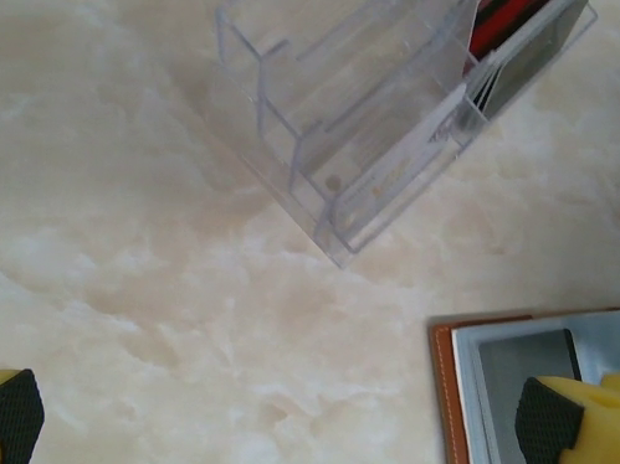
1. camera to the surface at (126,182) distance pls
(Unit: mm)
It's 231 millimeters away.
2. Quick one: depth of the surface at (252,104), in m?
Maybe 0.252 meters.
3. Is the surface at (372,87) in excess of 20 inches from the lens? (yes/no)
no
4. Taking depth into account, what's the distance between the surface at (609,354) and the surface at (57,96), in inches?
Around 12.2 inches.
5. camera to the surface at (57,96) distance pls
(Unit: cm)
The depth is 23.0 centimeters.
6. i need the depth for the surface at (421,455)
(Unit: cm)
24.3 centimeters.
